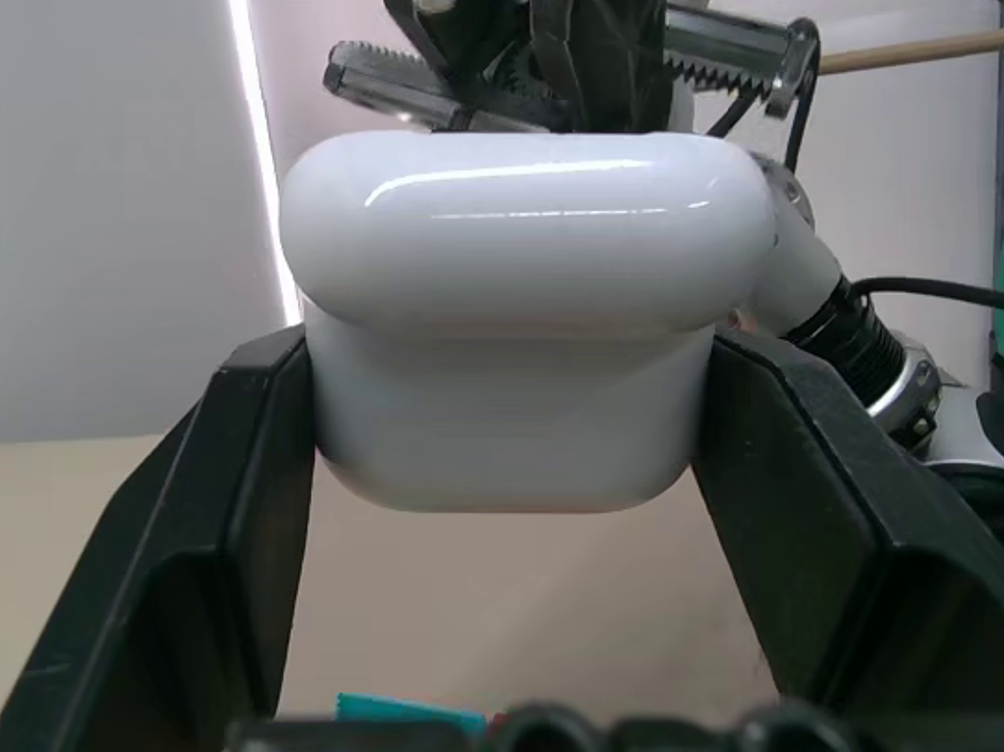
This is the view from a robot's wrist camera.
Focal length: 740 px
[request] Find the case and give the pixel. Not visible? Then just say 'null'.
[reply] (525,317)
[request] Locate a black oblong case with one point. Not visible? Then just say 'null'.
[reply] null
